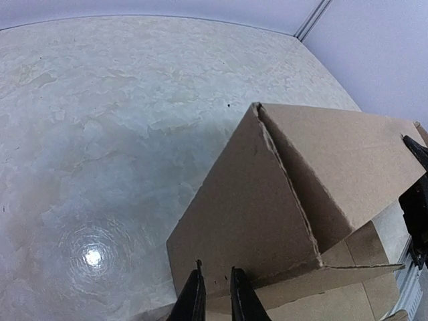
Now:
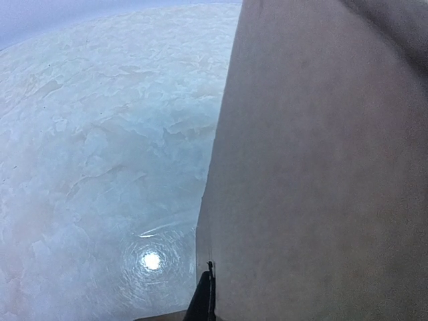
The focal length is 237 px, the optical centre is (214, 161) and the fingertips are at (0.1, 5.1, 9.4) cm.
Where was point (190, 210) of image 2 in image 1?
[171, 186]
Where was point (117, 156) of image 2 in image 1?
[112, 144]
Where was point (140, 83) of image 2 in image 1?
[125, 86]
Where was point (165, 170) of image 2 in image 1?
[150, 157]
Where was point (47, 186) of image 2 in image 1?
[52, 166]
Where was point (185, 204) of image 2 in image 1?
[167, 182]
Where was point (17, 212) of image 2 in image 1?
[24, 188]
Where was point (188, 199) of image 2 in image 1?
[169, 179]
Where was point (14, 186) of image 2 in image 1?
[18, 165]
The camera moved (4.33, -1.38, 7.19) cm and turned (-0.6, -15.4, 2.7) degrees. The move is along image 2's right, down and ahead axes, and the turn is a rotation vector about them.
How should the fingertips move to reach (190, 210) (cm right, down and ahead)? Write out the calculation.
Match in image 1: (171, 186)
Lens distortion: small
With the camera's turn undone = (171, 186) rotated by (0.6, 15.4, -2.7) degrees = (236, 184)
Shift in x = 236 − 190 = 46 px
Pixels from centre = 236 − 214 = 22 px
Depth = (focal length × move right − pixels from centre × move ahead) / shift = (237 × 4.33 − 22 × 7.19) / 46 = (1026.21 − 158.18) / 46 = 868.03 / 46 = 18.9 cm
Right of the camera = (x − centre x) × depth / focal length = (190 − 214) × 18.9 / 237 = -1.9 cm
Down from the camera = (y − centre y) × depth / focal length = (210 − 161) × 18.9 / 237 = 3.9 cm
Offset = (right, down, depth) − fingertips = (-1.9, 3.9, 18.9) − (0.1, 5.1, 9.4) = (-2.0, -1.2, 9.5) cm
Between the fingers? no
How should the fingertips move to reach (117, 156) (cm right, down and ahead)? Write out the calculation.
Match in image 1: (112, 144)
Lens distortion: small
With the camera's turn undone = (112, 144) rotated by (0.6, 15.4, -2.7) degrees = (180, 146)
Shift in x = 180 − 117 = 63 px
Pixels from centre = 180 − 214 = -34 px
Depth = (focal length × move right − pixels from centre × move ahead) / shift = (237 × 4.33 − (-34) × 7.19) / 63 = (1026.21 − (-244.46)) / 63 = 1270.67 / 63 = 20.2 cm
Right of the camera ≈ -8.8 cm
Down from the camera ≈ -0.4 cm
Offset = (right, down, depth) − fingertips = (-8.8, -0.4, 20.2) − (0.1, 5.1, 9.4) = (-8.9, -5.5, 10.8) cm
Between the fingers? no
